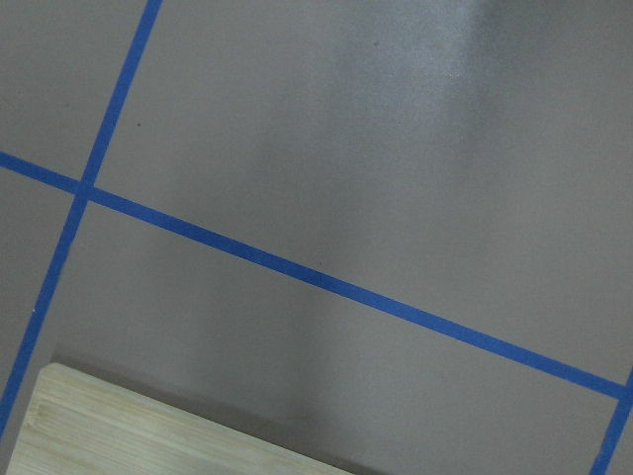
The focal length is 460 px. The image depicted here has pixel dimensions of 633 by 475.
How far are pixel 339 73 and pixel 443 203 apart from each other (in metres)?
0.12

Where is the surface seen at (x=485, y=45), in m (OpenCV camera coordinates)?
(0.115, -0.131, 0.315)

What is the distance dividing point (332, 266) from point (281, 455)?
0.431ft

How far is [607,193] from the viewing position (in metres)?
0.31

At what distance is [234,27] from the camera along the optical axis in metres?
0.32

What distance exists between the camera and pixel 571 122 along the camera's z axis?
312 millimetres

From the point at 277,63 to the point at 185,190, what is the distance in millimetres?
110

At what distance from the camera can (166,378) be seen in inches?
12.72

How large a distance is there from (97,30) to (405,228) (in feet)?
0.85

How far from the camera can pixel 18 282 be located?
32.8 centimetres

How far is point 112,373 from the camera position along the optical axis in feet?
1.06

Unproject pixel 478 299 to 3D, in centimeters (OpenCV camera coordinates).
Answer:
(11.0, 4.4, 31.5)

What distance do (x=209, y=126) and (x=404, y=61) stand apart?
0.14 metres

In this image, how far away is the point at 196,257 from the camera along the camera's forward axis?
12.69 inches

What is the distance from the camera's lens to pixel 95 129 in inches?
12.80

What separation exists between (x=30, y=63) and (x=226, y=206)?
176 mm

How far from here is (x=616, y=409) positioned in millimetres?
312

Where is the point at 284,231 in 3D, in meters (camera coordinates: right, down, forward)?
(-0.023, -0.003, 0.320)
